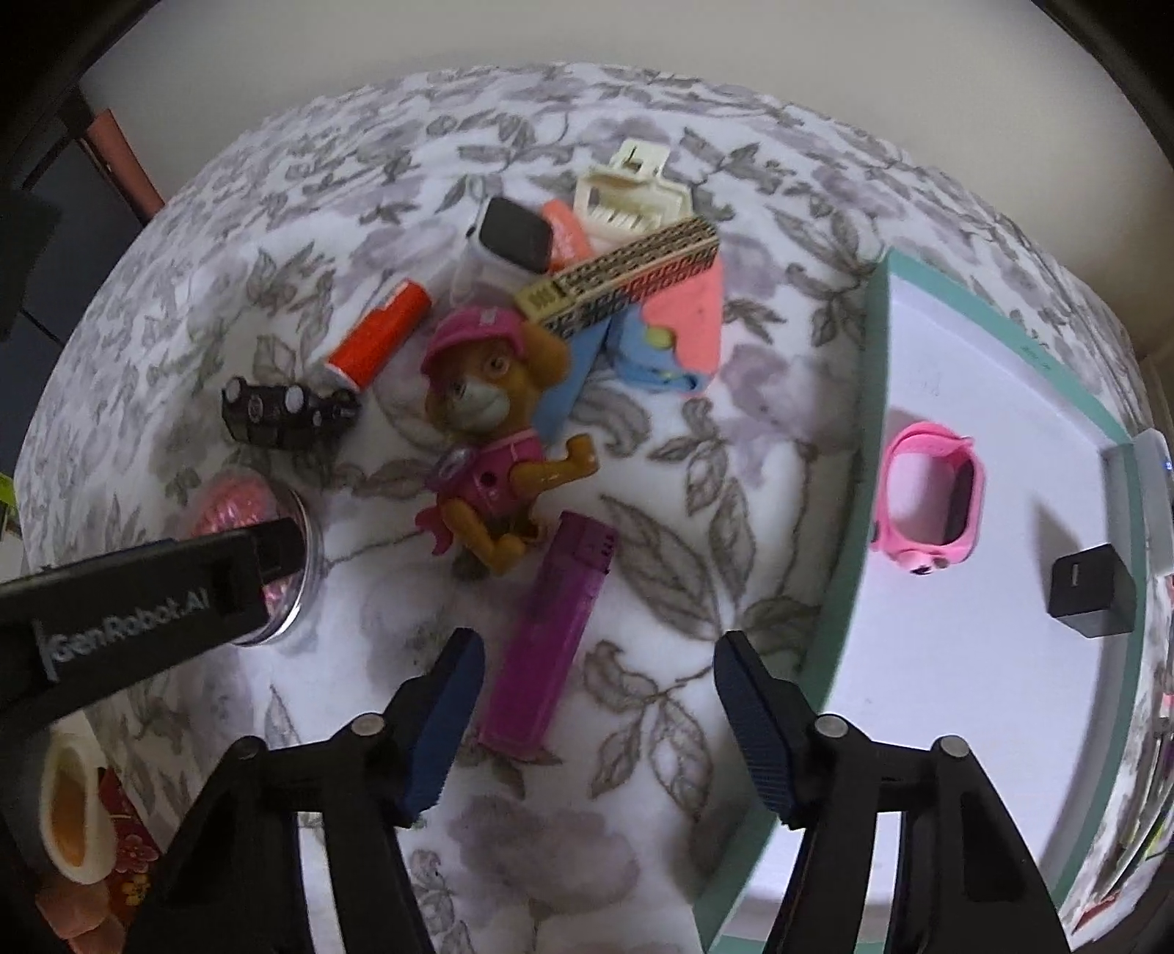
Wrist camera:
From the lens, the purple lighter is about 5 inches away.
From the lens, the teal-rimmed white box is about 5 inches away.
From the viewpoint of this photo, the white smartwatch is 6 inches away.
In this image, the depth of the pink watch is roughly 6 inches.
